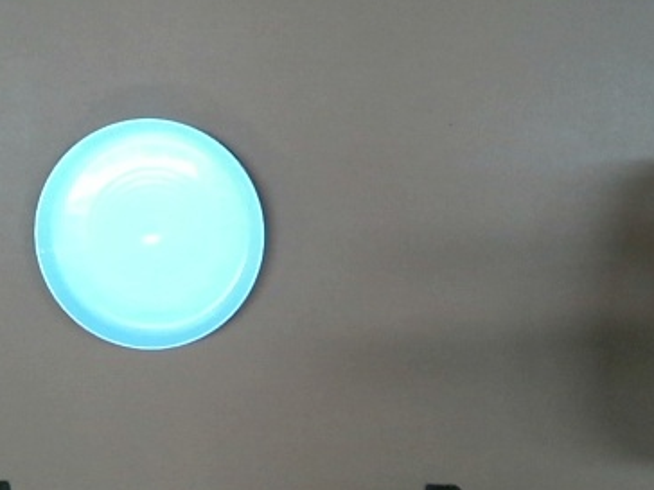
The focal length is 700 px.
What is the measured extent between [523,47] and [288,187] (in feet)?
0.717

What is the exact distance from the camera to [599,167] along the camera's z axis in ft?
1.923

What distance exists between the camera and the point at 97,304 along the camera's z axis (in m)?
0.562

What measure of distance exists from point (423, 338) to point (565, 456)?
0.158 m

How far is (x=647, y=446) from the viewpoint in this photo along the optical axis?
0.605 metres

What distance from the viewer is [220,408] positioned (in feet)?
1.902

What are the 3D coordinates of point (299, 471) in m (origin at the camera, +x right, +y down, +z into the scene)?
(-0.025, 0.193, 0.588)

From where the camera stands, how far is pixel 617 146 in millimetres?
586

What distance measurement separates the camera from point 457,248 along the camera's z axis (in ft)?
1.914

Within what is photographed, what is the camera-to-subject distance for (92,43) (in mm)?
553

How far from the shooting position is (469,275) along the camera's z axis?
586 mm

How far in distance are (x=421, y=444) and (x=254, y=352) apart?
0.528ft

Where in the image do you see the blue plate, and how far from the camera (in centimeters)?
(150,234), 55.9 centimeters

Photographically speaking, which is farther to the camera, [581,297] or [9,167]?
[581,297]

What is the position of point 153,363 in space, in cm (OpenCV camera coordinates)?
(-14.6, 10.0, 57.3)

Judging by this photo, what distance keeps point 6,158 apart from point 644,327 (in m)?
0.545
